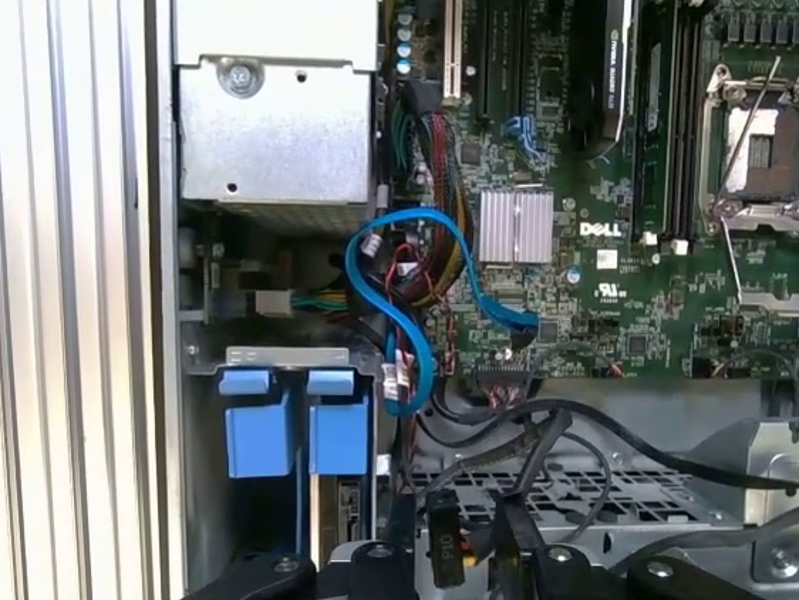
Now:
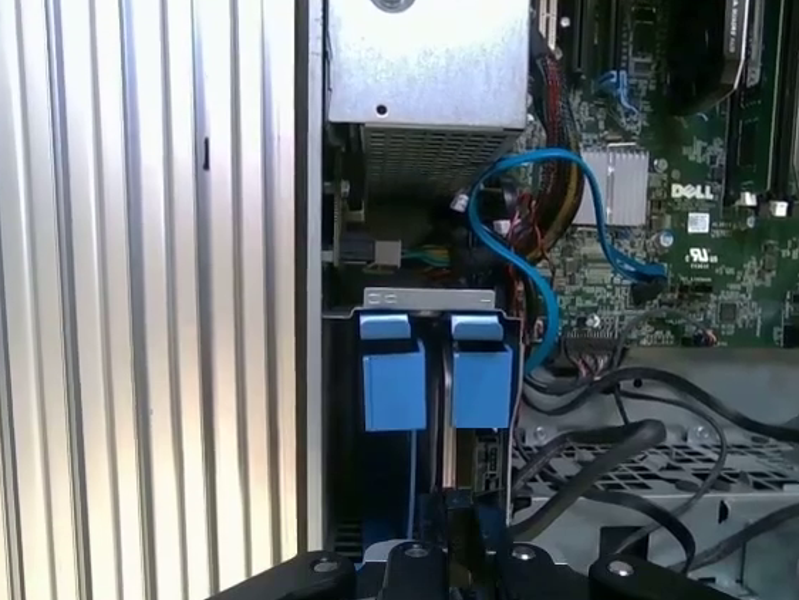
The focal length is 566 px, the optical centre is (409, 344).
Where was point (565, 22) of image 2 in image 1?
[470, 70]
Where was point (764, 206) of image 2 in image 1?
[665, 245]
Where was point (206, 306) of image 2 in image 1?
[135, 339]
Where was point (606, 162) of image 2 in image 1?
[513, 203]
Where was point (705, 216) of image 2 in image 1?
[614, 253]
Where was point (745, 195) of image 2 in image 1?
[647, 234]
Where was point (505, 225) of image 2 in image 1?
[407, 267]
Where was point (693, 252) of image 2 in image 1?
[602, 287]
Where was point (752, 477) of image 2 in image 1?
[644, 507]
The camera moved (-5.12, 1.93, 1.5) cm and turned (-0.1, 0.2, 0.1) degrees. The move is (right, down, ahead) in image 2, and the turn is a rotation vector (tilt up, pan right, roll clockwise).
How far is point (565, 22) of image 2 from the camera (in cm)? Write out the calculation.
Match in image 1: (470, 70)
Lens distortion: small
Without the rotation = (470, 70) rotated by (0.1, -0.2, -0.1) degrees = (468, 69)
Shift in x = 468 − 565 = -97 px
Pixels from centre = 468 − 409 = 59 px
Depth = (focal length × move right − pixels from centre × move ahead) / shift = (566 × (-5.12) − 59 × 1.5) / (-97) = (-2897.92 − 88.5) / (-97) = -2986.42 / (-97) = 30.8 cm
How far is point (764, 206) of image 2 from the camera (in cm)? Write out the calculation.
Match in image 1: (665, 245)
Lens distortion: small
Without the rotation = (665, 245) rotated by (0.1, -0.2, -0.1) degrees = (663, 244)
Shift in x = 663 − 764 = -101 px
Pixels from centre = 663 − 409 = 254 px
Depth = (focal length × move right − pixels from centre × move ahead) / shift = (566 × (-5.12) − 254 × 1.5) / (-101) = (-2897.92 − 381) / (-101) = -3278.92 / (-101) = 32.5 cm
